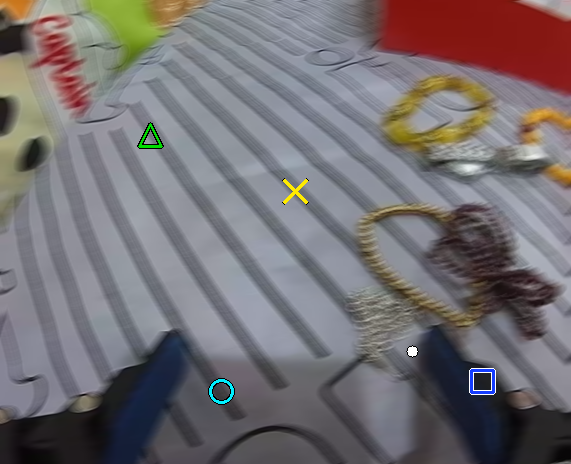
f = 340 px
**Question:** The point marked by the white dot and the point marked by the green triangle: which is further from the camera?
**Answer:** point marked by the green triangle

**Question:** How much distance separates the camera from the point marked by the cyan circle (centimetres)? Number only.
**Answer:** 10.9

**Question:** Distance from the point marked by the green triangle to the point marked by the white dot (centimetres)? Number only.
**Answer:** 17.2

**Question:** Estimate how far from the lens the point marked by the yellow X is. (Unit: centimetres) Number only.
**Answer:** 15.3

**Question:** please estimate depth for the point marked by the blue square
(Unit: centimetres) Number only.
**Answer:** 7.4

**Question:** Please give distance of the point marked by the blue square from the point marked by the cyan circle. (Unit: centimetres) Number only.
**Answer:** 8.5

